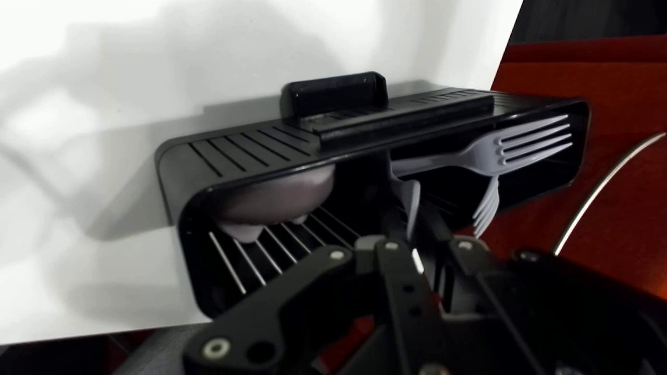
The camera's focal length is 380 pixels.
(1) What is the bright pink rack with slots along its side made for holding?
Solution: The rack is black, not pink; it's holding utensils.
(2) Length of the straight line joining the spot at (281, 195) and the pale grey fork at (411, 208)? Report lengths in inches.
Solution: 2.4 in.
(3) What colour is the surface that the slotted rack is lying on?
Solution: The surface is white.
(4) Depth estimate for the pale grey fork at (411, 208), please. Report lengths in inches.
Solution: 6.9 in.
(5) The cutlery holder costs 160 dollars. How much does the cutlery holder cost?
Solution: The cutlery holder costs 160 dollars.
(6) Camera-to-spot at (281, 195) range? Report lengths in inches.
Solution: 7.2 in.
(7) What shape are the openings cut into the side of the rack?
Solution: They are long, narrow slots.
